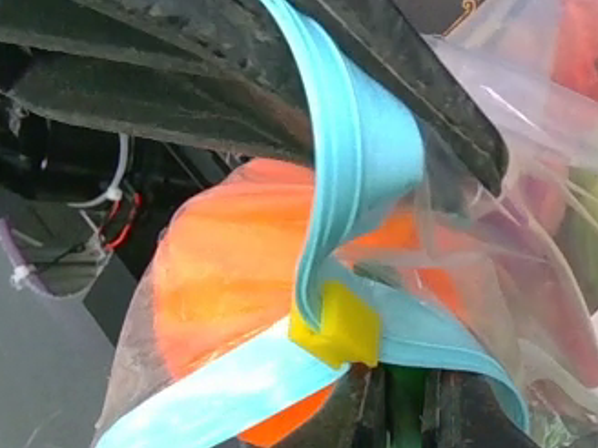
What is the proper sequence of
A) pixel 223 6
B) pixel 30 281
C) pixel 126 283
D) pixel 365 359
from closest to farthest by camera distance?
pixel 223 6 → pixel 365 359 → pixel 126 283 → pixel 30 281

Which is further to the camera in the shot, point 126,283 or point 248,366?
point 126,283

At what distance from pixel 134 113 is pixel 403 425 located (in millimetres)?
65

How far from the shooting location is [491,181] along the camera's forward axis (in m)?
0.11

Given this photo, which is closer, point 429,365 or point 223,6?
point 223,6

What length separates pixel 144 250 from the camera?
46.2cm

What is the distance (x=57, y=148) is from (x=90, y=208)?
5.9cm

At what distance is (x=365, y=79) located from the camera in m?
0.10

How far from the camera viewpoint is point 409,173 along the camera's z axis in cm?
10.0

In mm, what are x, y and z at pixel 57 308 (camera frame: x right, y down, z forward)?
(-142, 52, 511)

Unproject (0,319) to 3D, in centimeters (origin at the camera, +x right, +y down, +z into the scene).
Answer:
(-18.4, 6.2, 54.1)

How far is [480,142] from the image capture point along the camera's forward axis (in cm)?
10.5

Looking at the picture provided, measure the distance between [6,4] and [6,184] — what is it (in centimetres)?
28.6

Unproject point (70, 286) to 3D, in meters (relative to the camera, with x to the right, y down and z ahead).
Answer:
(-0.133, 0.039, 0.504)

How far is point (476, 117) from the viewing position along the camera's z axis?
0.10m

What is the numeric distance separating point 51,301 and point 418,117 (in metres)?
0.45

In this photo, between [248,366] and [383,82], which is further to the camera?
[248,366]

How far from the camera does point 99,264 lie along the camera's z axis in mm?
490

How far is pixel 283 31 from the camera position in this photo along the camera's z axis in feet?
0.31

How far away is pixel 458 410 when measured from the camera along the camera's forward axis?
10.8 cm

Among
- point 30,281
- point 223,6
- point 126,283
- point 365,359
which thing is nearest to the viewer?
point 223,6

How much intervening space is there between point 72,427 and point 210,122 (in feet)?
1.37

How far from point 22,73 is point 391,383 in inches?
3.03
